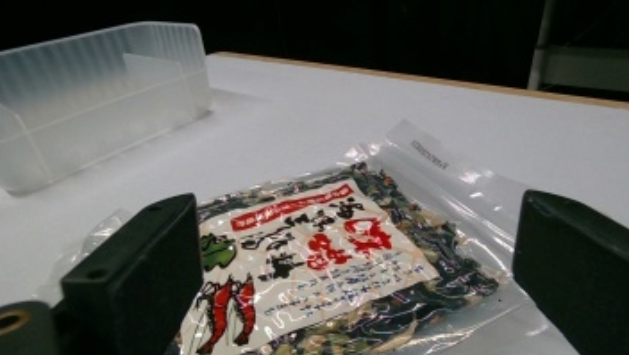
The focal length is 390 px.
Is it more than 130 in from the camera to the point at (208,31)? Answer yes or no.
No
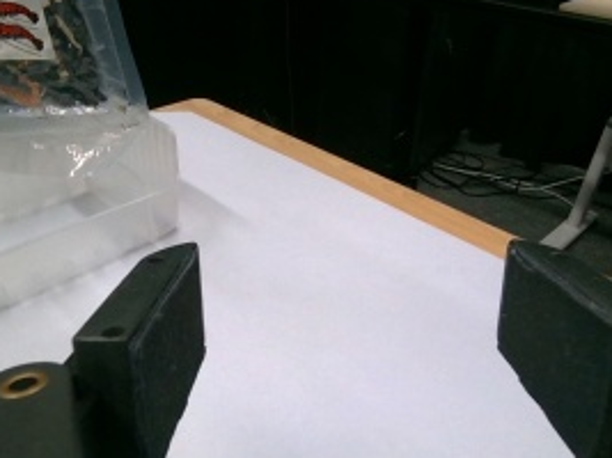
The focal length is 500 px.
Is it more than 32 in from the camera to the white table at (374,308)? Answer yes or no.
No
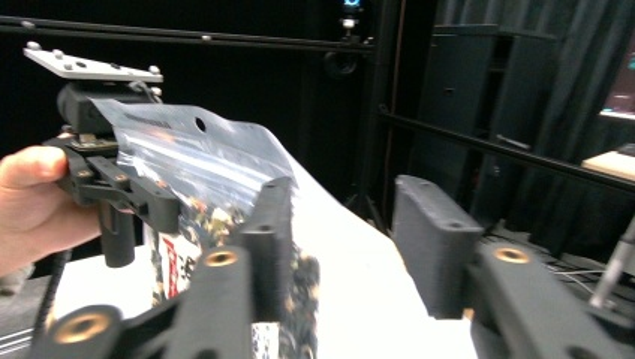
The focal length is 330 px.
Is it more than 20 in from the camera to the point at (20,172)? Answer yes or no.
No
